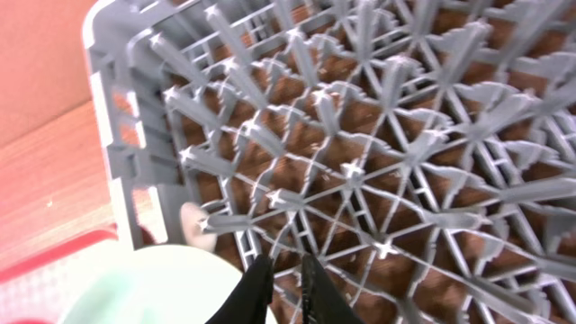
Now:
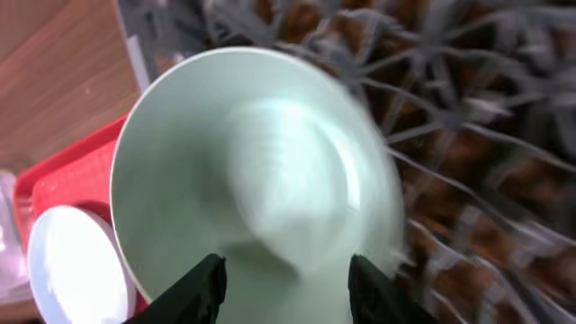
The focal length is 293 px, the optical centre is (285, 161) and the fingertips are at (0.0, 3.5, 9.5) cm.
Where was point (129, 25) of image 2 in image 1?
[113, 168]
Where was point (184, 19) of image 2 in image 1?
[159, 154]
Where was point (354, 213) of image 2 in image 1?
out of view
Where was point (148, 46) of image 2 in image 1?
[129, 183]
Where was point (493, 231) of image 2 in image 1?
out of view
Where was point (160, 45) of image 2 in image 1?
[138, 180]
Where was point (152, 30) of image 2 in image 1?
[132, 168]
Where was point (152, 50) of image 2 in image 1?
[131, 186]
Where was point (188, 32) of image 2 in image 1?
[161, 163]
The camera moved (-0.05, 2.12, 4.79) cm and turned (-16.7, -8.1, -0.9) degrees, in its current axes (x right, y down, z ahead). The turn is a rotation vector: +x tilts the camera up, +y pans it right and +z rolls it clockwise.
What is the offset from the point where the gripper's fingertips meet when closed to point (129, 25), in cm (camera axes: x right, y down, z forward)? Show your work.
Match in image 1: (113, 168)
Lens distortion: small
With the camera's turn undone = (113, 168) rotated by (16.7, 8.1, 0.9) degrees = (160, 81)
Disparity in y = 81 - 25 = 56 px
Pixels from centre = 81 - 161 = -80 px
Depth = (focal length * move down - pixels from centre * move ahead) / disparity = (293 * 2.12 - (-80) * 4.79) / 56 = (621.16 - (-383.2)) / 56 = 1004.36 / 56 = 17.9 cm
Right of the camera = (x - centre x) * depth / focal length = (129 - 285) * 17.9 / 293 = -9.5 cm
Down from the camera = (y - centre y) * depth / focal length = (25 - 161) * 17.9 / 293 = -8.3 cm
From the fingertips = (right, down, depth) - fingertips = (-9.5, -8.3, 17.9) - (0.0, 3.5, 9.5) = (-9.5, -11.8, 8.4) cm
Between the fingers? no
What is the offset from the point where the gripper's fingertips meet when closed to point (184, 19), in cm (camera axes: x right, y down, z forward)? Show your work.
Match in image 1: (159, 154)
Lens distortion: small
With the camera's turn undone = (159, 154) rotated by (16.7, 8.1, 0.9) degrees = (202, 66)
Disparity in y = 66 - 19 = 47 px
Pixels from centre = 66 - 161 = -95 px
Depth = (focal length * move down - pixels from centre * move ahead) / disparity = (293 * 2.12 - (-95) * 4.79) / 47 = (621.16 - (-455.05)) / 47 = 1076.21 / 47 = 22.9 cm
Right of the camera: about -7.9 cm
Down from the camera: about -11.3 cm
From the fingertips = (right, down, depth) - fingertips = (-7.9, -11.3, 22.9) - (0.0, 3.5, 9.5) = (-7.9, -14.8, 13.4) cm
Between the fingers? no
